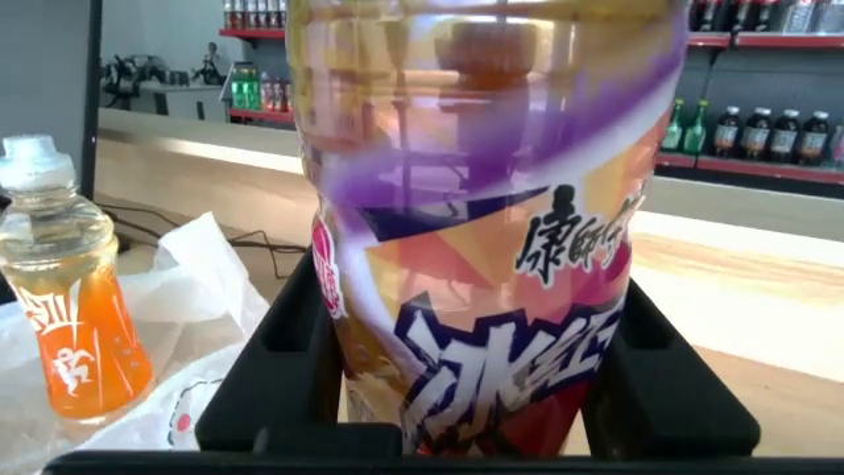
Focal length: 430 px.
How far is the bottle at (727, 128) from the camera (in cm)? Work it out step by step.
True size ≈ 19.3 cm
Endpoints: (721, 157), (732, 105)
Size in pixels = √((732 - 721)² + (157 - 105)²) = 53 px
Distance = focal length × true size / size in pixels = 430 × 19.3 / 53 = 156.6 cm
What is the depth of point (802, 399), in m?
0.397
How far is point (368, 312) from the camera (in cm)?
7.2
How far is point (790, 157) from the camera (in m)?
1.492
